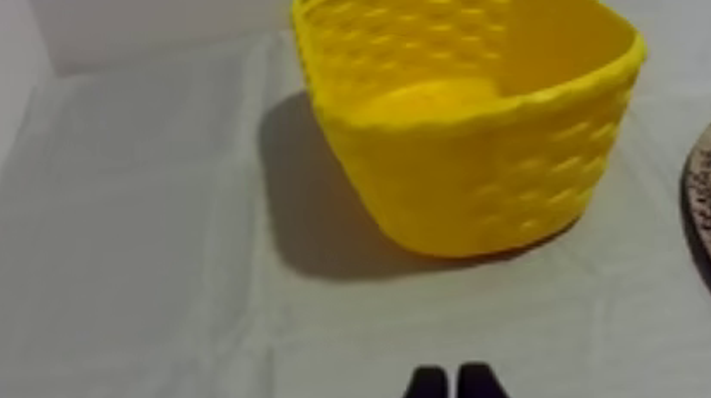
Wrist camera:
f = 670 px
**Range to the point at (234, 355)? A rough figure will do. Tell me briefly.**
368 millimetres.

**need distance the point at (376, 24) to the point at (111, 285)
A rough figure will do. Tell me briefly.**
About 279 millimetres, straight-line.

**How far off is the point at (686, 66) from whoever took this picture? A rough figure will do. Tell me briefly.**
About 535 millimetres from the camera.

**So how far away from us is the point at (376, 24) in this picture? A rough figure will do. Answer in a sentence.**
The camera is 516 millimetres from the point at (376, 24).

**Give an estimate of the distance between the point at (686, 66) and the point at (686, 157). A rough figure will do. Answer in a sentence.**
They're about 143 millimetres apart.

